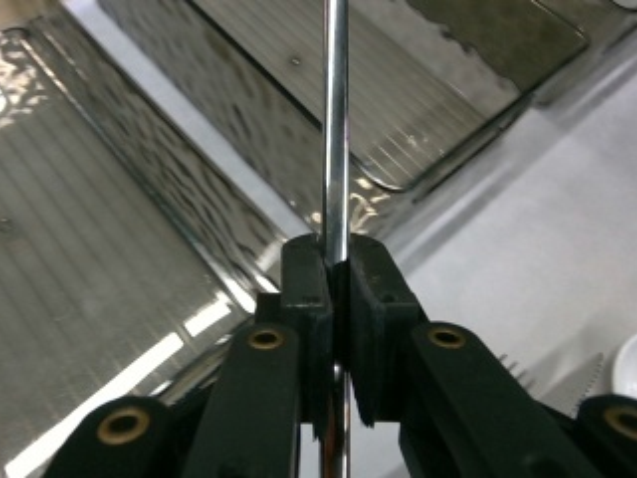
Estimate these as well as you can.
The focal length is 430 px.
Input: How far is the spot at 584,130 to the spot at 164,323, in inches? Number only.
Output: 11.7
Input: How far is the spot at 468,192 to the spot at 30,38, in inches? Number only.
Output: 11.4
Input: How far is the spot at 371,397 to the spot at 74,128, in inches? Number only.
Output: 9.3
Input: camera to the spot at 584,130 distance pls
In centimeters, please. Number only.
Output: 30.4
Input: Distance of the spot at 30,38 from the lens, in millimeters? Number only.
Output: 259
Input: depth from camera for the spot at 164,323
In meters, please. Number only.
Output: 0.200
